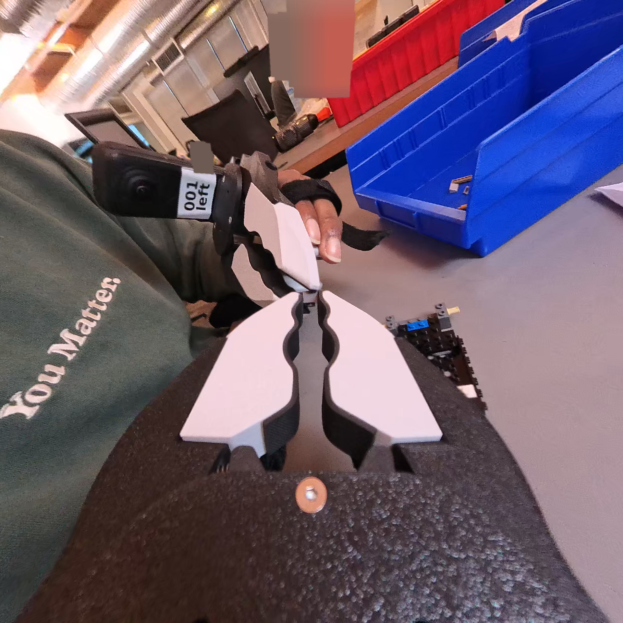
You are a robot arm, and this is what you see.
what is distance of the grey table near (526, 354) to the camera
A) 34.7 centimeters B) 24.1 centimeters C) 49.9 centimeters D) 16.8 centimeters
D
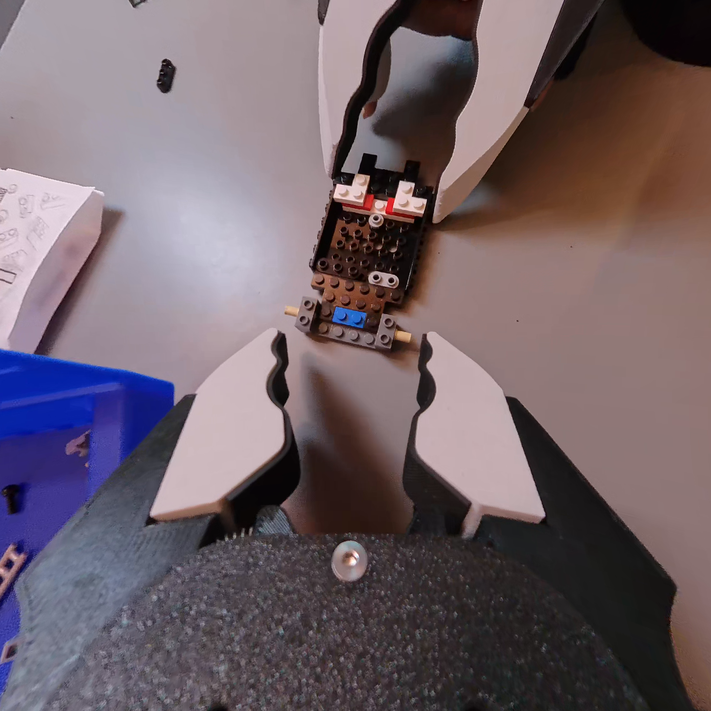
what is distance of the surface at (289, 194) to the camera
A) 8.6 centimeters B) 17.9 centimeters
B
